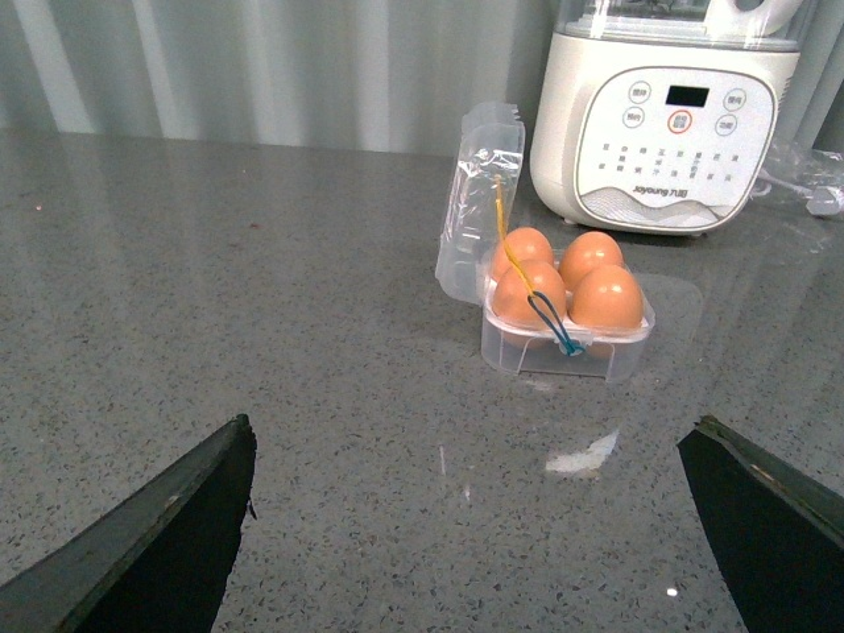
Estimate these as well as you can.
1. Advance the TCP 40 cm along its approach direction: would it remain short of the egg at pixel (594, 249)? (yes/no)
No.
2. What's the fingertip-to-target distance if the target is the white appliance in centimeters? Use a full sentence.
The distance separating the white appliance from the fingertips is 41.6 cm.
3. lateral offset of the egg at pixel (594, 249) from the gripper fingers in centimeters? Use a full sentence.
The left/right gap between the gripper fingers and the egg at pixel (594, 249) measures 10.1 cm right.
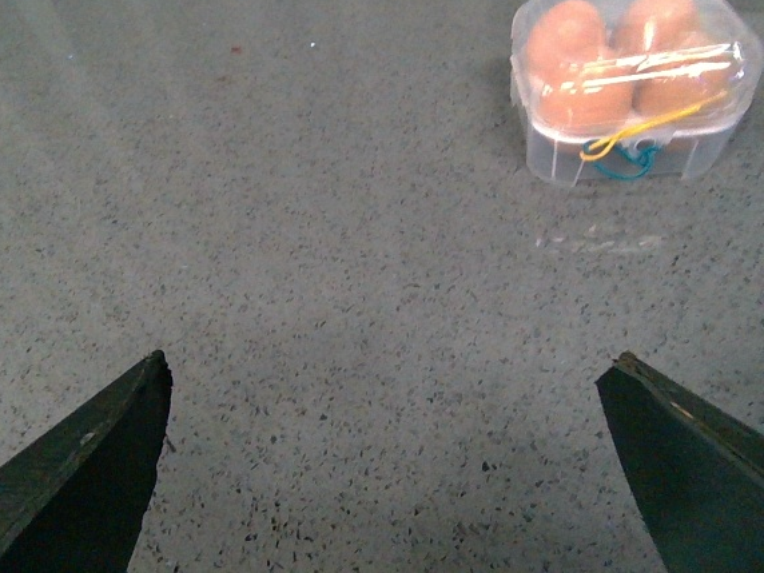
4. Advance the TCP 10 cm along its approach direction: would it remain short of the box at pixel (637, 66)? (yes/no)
Yes.
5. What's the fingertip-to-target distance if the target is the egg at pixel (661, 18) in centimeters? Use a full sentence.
The distance separating the egg at pixel (661, 18) from the fingertips is 26.8 cm.
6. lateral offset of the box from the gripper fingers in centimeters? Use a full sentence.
The left/right gap between the gripper fingers and the box measures 13.0 cm right.
